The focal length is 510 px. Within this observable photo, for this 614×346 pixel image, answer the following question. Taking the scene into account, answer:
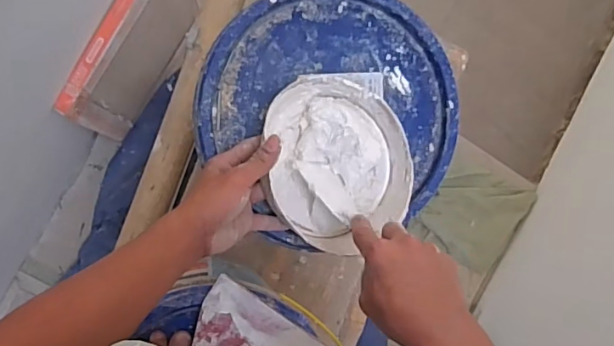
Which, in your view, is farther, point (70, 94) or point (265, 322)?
point (70, 94)

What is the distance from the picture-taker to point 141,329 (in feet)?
1.834

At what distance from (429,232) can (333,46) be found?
57.00 inches

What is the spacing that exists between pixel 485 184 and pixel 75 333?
69.71 inches

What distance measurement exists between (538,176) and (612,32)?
59.7 cm

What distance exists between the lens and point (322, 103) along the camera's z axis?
0.569m

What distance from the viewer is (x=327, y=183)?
0.570 m

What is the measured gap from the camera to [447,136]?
0.624 metres

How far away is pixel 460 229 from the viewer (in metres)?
1.948

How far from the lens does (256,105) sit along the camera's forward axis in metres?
0.594

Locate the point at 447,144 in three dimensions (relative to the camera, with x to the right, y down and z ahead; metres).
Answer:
(0.163, -0.032, 0.623)

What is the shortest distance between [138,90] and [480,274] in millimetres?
1383

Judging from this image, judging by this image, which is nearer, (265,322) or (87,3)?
(265,322)

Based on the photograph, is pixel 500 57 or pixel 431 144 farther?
pixel 500 57

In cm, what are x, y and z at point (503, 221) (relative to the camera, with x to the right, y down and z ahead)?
(72.2, 18.5, 195.9)

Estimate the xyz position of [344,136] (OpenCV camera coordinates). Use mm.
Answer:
(39, -38, 566)

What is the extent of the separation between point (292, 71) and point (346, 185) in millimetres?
143

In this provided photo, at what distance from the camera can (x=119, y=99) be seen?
4.998 ft

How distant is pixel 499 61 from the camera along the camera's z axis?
2.128 meters

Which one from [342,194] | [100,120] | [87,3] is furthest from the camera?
[100,120]

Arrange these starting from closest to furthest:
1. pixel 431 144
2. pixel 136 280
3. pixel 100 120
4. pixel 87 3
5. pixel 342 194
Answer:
pixel 136 280 < pixel 342 194 < pixel 431 144 < pixel 87 3 < pixel 100 120

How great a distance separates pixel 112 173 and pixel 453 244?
124.7cm

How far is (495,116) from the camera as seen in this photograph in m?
2.134
